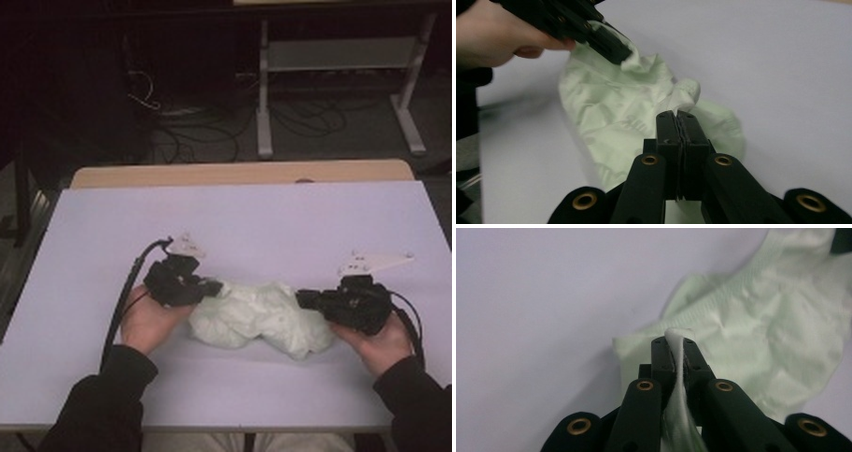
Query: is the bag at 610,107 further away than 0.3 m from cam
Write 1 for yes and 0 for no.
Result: 0
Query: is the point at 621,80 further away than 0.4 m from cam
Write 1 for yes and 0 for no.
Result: 0
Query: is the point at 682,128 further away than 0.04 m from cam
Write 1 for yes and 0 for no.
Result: 1
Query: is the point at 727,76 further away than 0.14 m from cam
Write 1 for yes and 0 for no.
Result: 1
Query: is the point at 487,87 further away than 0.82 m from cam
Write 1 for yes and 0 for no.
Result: 0
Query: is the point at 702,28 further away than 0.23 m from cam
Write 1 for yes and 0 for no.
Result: 1
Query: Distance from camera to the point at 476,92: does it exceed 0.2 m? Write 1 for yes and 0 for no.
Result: 1
